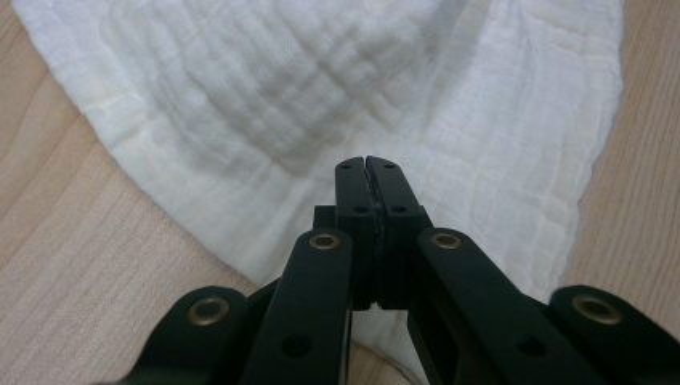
[INFO] camera-to-bare table at column 55, row 241 distance (mm): 101
[INFO] closer to camera (point column 23, row 300 vs point column 210, row 295): point column 210, row 295
[INFO] nearer of point column 419, row 87 and point column 196, row 265: point column 196, row 265
[INFO] the white cloth at column 321, row 97 depth estimate (mm): 122
